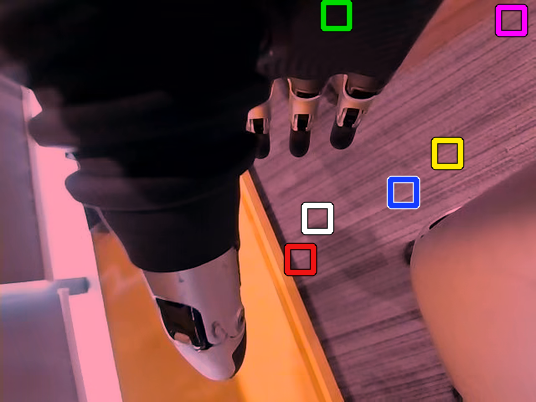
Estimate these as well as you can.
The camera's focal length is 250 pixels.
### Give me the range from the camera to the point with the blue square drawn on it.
Around 57.6 cm.

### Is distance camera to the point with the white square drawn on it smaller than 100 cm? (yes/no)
Yes.

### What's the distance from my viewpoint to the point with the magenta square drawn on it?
About 54.0 cm from the camera.

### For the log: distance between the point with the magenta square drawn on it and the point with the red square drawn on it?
71.7 cm

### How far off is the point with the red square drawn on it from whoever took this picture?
Roughly 65.0 cm from the viewpoint.

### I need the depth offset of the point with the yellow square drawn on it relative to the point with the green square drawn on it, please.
50.2 cm, approximately.

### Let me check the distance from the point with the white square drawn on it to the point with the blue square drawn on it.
I'd say 20.1 cm.

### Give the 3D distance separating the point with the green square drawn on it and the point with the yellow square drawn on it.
It's about 64.1 cm.

